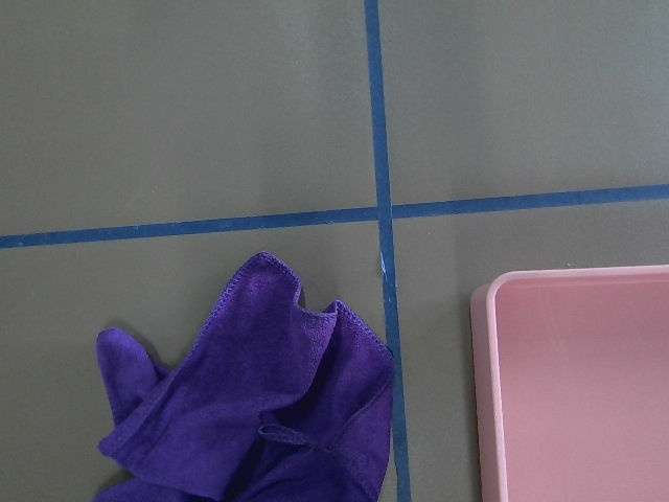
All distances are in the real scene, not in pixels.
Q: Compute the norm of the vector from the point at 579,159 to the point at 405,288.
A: 155 mm
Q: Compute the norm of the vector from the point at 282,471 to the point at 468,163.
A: 259 mm
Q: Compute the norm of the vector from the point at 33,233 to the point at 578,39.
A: 441 mm
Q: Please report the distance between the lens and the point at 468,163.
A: 354 mm
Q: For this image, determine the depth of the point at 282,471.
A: 344 mm
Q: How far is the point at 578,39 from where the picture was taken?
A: 350 mm
